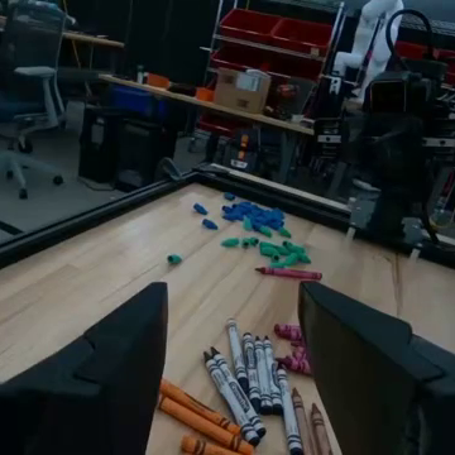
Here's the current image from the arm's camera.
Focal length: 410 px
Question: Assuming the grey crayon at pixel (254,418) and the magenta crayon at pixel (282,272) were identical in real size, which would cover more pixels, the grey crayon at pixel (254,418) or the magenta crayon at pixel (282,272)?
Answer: The grey crayon

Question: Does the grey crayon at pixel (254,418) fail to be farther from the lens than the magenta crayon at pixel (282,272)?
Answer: Yes

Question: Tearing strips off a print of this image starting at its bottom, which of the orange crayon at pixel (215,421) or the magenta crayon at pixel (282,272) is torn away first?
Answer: The orange crayon

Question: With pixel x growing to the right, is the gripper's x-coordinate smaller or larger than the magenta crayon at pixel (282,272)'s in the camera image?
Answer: Smaller

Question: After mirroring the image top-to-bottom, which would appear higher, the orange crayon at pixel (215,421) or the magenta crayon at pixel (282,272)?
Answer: The orange crayon

